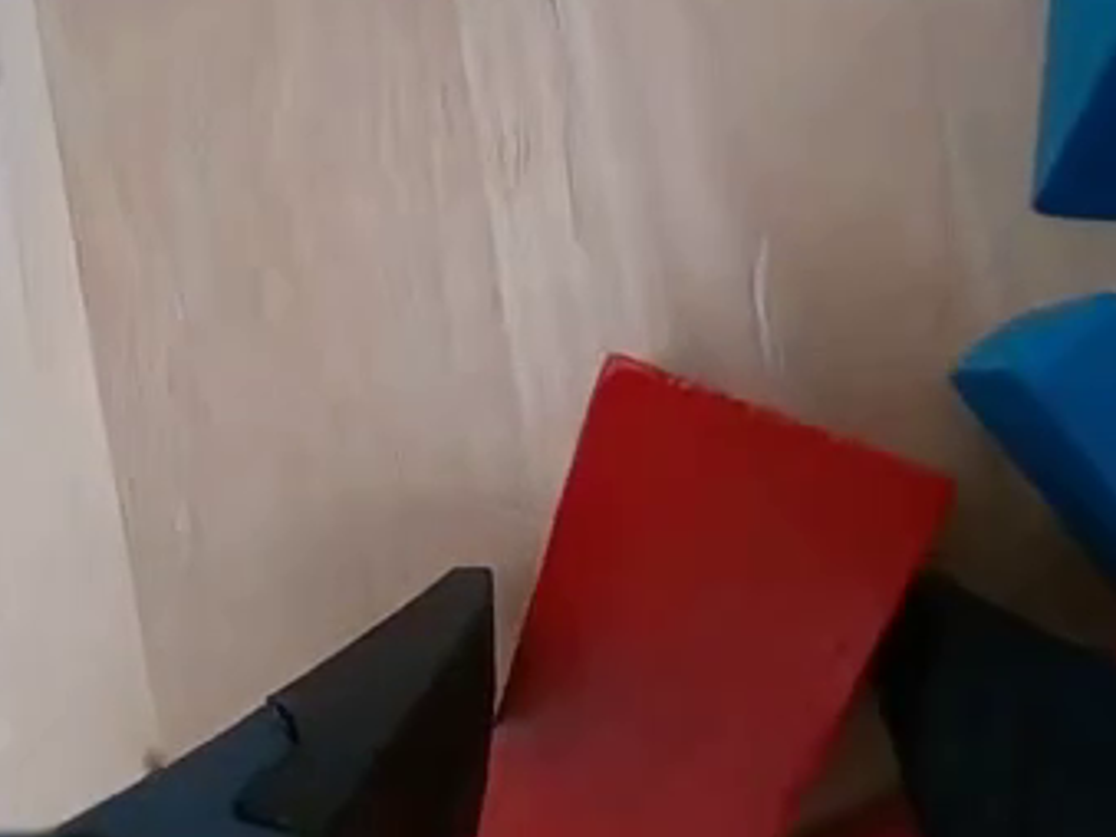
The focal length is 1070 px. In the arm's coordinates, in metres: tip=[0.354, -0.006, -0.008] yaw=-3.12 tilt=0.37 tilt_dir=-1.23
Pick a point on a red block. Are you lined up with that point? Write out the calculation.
Red block: pixel (745, 532)
Spot straight below the gripper: (695, 636)
Offset right in the image ≈ 0.004 m
Offset up in the image ≈ 0.012 m
Image right, in the arm's axes = (cos(yaw), sin(yaw)) = (cos(-3.12), sin(-3.12)) = (-1.000, -0.022)
Image up, in the arm's axes = (-sin(yaw), cos(yaw)) = (0.022, -1.000)
Move = offset right · image right + offset up · image up = 0.004 · (-1.000, -0.022) + 0.012 · (0.022, -1.000) = (-0.004, -0.012) m
Goal = tip + move = (0.354, -0.006) + (-0.004, -0.012) = (0.350, -0.018) m
Distance to move = √((-0.004)² + (-0.012)²) = 0.013 m
Lined up (within 0.02 m)? 0.013 < 0.02, so yes
